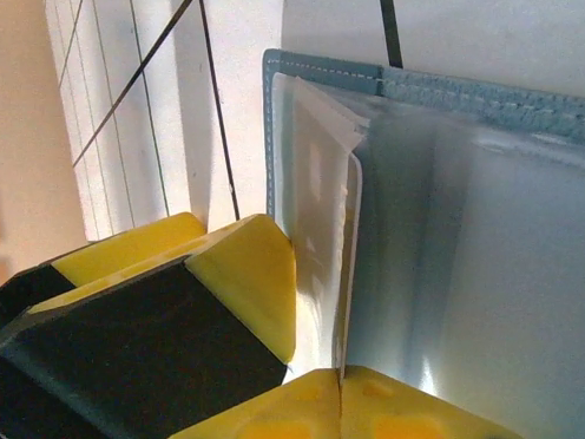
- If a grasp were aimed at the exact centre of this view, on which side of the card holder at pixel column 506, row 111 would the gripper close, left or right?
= left
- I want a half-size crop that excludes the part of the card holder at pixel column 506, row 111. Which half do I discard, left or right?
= right
